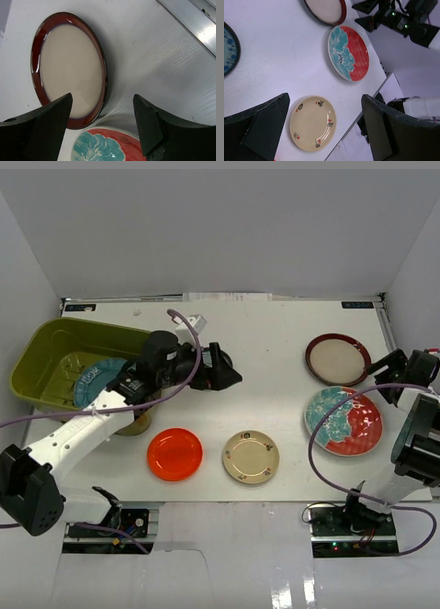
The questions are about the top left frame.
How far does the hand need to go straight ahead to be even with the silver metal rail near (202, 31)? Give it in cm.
4.1
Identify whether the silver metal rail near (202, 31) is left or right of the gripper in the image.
right
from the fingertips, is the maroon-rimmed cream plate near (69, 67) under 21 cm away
yes
